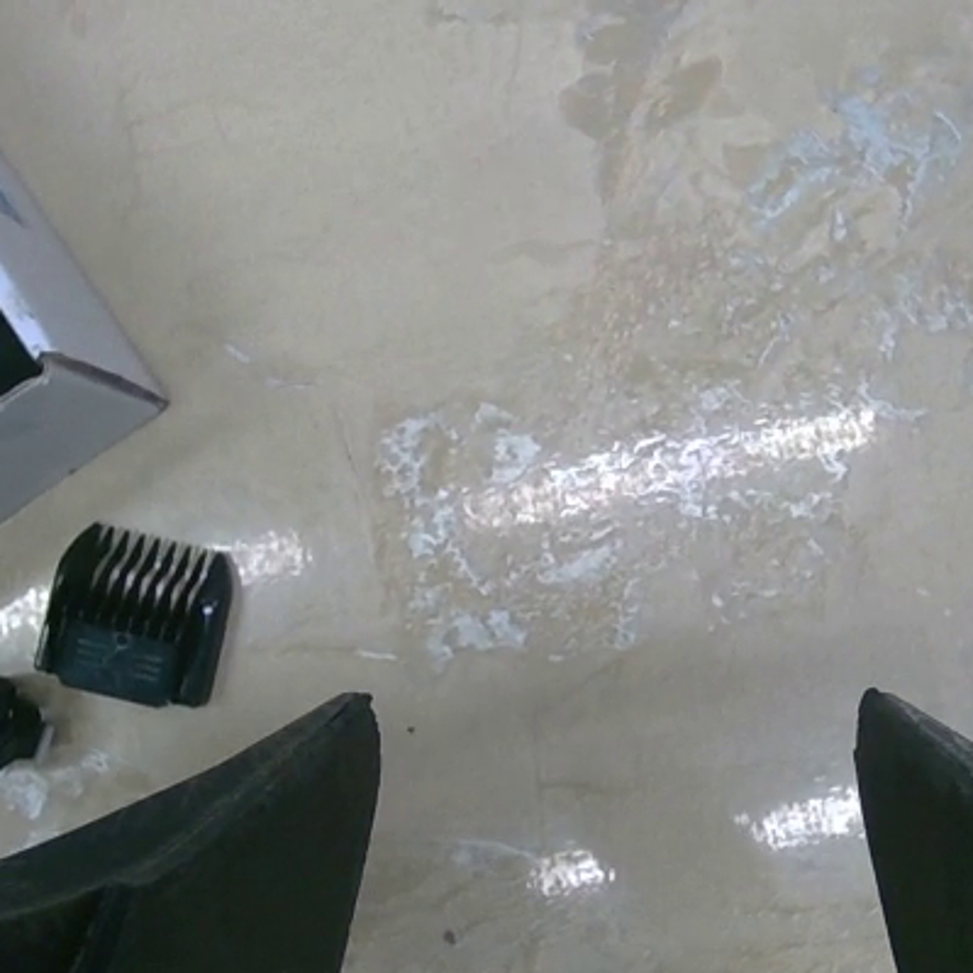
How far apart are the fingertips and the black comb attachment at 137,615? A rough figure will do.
about 19 centimeters
